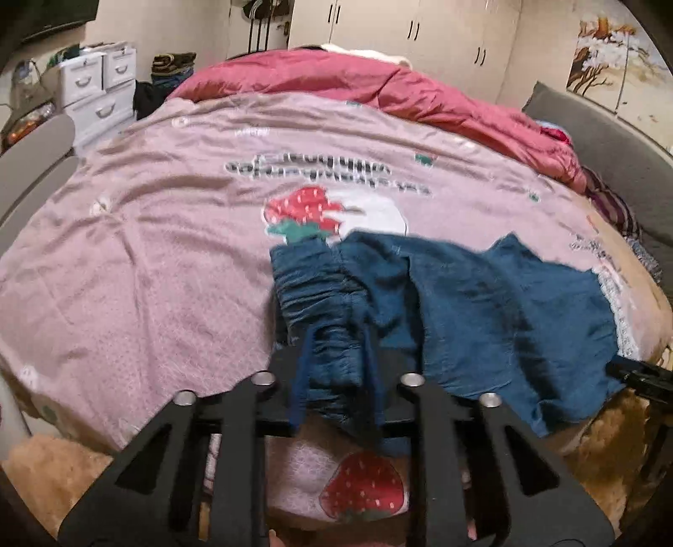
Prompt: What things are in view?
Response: Bed, pink bedding, blue denim garment, white drawers, cabinets, wall art, gripper

Prompt: So how far away from us is the gathered waistband at (x=320, y=295) in this picture in inches? Round it.
Response: 5 in

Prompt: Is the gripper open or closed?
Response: The gripper is open, with its two jaws apart.

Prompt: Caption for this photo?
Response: Gripper reaching for denim clothing on a bed

Prompt: Tell me the distance from the camera to the blue pants at (x=483, y=302). Report lengths in inches. Round it.
Response: 7 in

